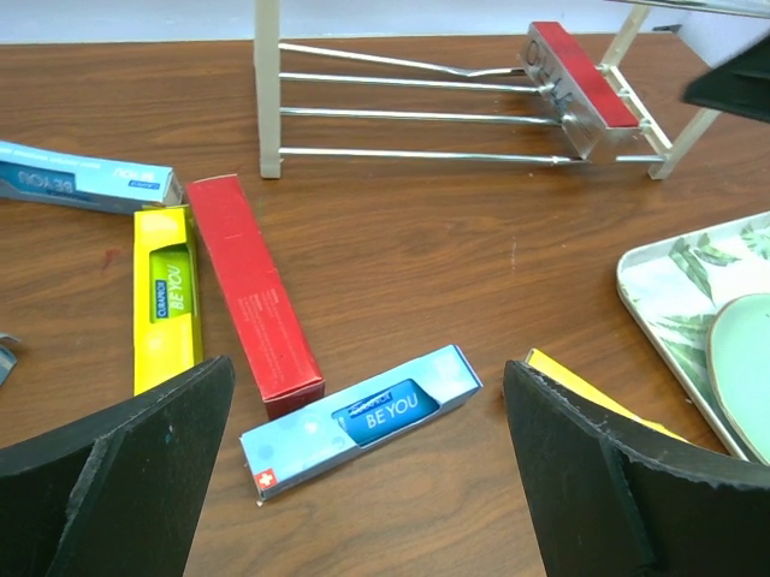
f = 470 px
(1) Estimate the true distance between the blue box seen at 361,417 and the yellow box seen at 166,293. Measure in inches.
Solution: approx. 6.4 inches
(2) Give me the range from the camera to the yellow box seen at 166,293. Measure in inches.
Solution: approx. 12.9 inches
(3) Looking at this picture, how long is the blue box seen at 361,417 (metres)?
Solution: approx. 0.161 metres
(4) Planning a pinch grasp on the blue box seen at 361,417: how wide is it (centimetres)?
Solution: approx. 4.3 centimetres
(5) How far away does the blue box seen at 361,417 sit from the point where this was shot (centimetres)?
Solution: approx. 30.8 centimetres
